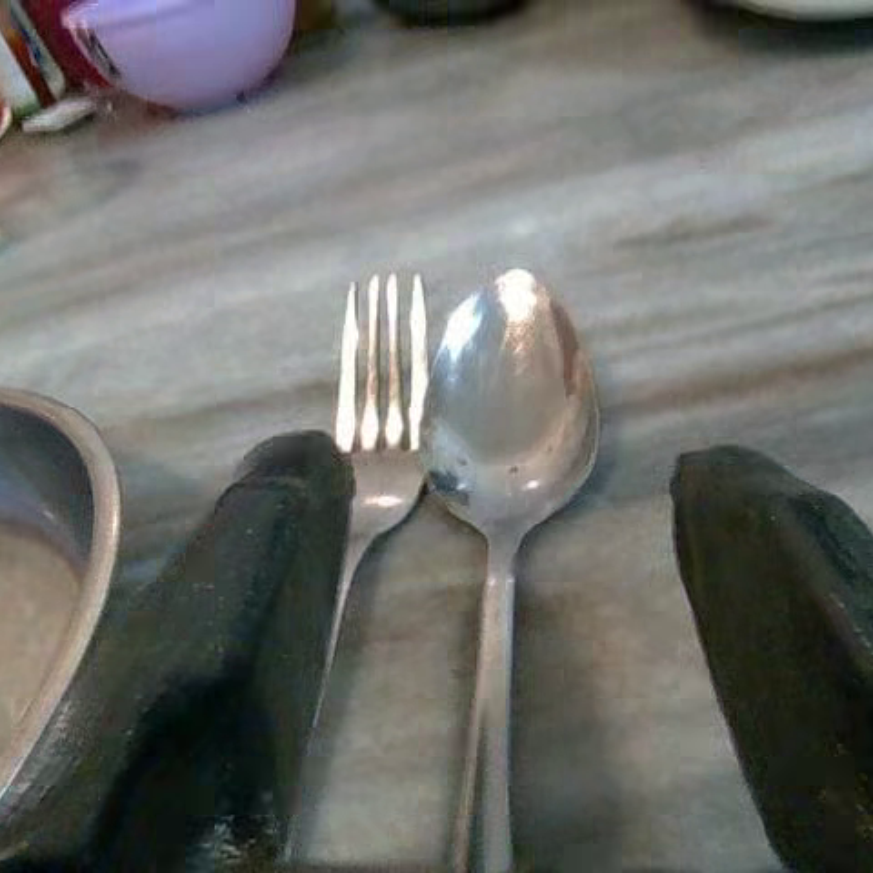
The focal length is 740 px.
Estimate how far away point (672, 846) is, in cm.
9.6
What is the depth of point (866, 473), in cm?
13.4
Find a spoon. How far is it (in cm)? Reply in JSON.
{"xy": [513, 419], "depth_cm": 13.4}
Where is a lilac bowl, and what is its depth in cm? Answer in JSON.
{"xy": [190, 55], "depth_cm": 40.8}
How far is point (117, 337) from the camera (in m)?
0.230
